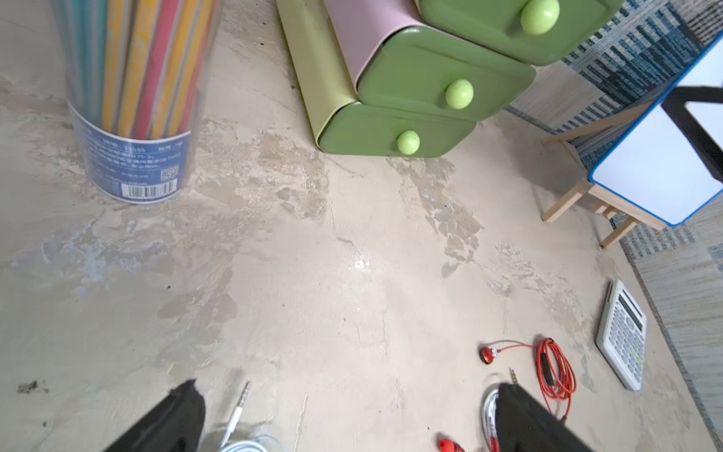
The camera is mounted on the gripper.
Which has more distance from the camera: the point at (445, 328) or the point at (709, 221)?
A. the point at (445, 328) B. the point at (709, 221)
B
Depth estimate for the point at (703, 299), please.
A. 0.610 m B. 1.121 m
A
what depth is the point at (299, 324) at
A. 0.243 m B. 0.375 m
A
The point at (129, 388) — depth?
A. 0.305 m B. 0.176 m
B
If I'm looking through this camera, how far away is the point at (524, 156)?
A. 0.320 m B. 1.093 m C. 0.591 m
C
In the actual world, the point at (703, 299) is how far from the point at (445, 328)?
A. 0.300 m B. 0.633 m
B
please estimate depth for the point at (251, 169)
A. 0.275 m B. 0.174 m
A
